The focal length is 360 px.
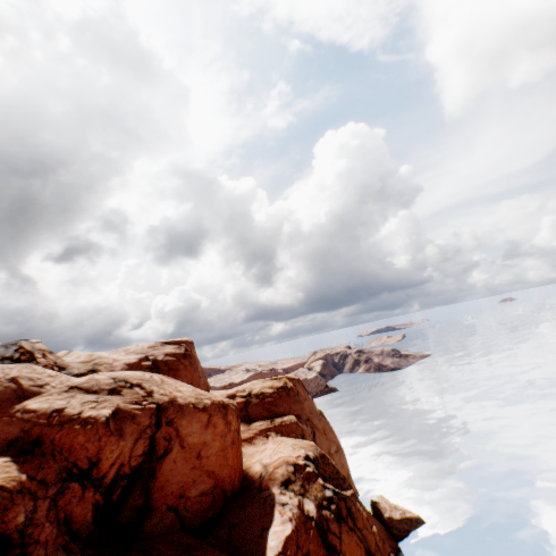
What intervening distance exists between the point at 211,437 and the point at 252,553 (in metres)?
8.85

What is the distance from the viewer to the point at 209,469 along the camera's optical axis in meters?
28.2

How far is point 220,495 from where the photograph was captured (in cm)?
2827

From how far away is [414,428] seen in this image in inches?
2948

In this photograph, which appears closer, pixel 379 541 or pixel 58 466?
pixel 58 466

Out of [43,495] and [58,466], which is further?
[58,466]

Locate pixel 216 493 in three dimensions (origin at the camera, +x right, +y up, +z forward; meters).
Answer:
(-4.97, -17.26, 27.99)

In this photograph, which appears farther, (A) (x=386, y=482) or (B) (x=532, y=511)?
(A) (x=386, y=482)

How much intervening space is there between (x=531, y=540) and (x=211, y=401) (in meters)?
36.1

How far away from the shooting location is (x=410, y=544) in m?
40.1

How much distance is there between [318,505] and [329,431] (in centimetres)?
2769

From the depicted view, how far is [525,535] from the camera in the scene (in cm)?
3780

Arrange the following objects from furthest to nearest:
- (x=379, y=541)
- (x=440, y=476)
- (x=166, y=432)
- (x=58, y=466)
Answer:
(x=440, y=476) > (x=379, y=541) > (x=166, y=432) > (x=58, y=466)

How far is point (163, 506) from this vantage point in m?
25.3

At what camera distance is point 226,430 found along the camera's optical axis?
30.6 metres

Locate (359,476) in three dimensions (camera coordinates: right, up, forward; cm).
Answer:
(1329, -3310, 5907)

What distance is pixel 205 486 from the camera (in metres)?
27.6

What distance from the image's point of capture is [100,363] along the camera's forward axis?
3260 centimetres

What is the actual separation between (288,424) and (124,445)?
2600cm

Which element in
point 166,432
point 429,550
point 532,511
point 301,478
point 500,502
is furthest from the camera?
point 500,502

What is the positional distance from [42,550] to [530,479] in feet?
183

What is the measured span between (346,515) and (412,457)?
39512 millimetres

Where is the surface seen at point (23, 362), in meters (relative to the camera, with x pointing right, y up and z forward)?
(-20.30, -6.89, 27.98)
